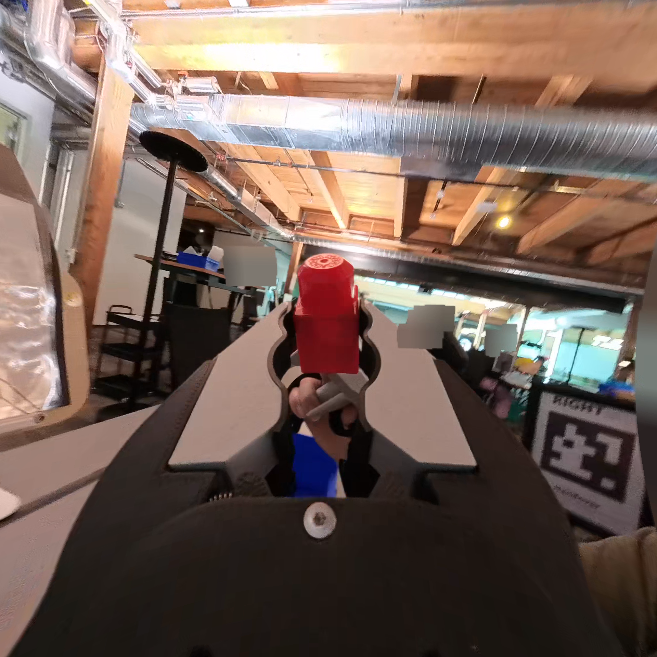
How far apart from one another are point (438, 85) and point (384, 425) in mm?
3659

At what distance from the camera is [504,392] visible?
4144 millimetres

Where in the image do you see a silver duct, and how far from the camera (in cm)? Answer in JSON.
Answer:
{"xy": [391, 131], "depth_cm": 222.6}

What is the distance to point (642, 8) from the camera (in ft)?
4.981

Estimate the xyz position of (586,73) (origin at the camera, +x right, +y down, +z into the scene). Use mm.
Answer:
(1619, -1599, 1731)

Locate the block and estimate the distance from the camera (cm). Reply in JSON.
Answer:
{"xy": [325, 334], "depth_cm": 13.2}

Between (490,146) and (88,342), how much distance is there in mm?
3929

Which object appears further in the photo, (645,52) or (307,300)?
(645,52)

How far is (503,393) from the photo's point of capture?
4.148m

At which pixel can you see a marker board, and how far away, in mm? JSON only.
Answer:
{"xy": [586, 458], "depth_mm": 643}

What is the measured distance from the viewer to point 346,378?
16.9cm

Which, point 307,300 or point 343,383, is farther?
point 343,383

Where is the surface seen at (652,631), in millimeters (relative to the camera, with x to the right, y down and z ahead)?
(290, 272, 247)

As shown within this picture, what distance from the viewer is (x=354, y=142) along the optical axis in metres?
2.425

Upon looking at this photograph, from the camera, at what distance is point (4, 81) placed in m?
2.643

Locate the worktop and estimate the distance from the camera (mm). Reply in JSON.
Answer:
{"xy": [41, 551], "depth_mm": 332}

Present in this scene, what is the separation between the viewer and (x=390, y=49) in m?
1.856

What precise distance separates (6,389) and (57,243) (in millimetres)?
4766

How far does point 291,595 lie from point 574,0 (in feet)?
9.265

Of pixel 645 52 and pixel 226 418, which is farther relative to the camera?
pixel 645 52

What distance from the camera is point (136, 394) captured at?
1.936 meters
